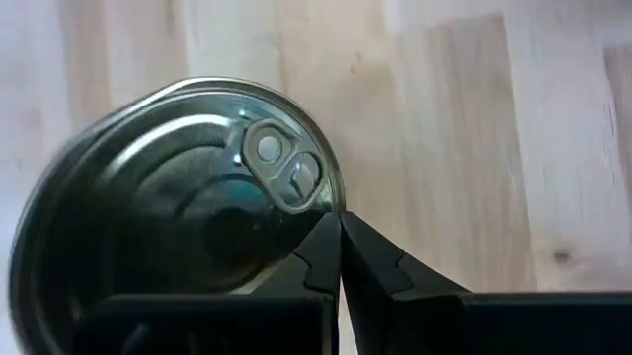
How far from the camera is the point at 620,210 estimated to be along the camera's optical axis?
11.2 cm

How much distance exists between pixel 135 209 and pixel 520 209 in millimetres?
157

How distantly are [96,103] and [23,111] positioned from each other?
4.8 centimetres

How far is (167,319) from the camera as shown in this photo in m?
0.03

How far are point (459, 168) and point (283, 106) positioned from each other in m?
0.07

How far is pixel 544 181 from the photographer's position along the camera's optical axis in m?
0.12

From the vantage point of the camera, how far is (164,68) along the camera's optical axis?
0.15m

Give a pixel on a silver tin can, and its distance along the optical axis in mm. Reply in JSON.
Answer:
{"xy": [188, 206], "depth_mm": 139}

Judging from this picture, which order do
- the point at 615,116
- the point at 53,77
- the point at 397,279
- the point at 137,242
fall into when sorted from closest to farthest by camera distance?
the point at 397,279 → the point at 615,116 → the point at 137,242 → the point at 53,77

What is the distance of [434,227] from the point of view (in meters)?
0.12

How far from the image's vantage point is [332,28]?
0.13 metres

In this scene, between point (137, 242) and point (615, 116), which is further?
point (137, 242)

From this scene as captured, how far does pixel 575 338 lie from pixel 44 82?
0.23 m

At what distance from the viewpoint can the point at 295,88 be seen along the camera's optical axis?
13.8 cm

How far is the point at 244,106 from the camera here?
0.14 metres

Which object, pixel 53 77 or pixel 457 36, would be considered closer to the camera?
pixel 457 36

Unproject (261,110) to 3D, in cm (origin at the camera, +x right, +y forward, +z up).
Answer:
(-2.2, 13.5, 2.7)

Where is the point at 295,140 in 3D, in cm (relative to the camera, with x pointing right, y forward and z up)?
(-0.8, 13.4, 1.4)
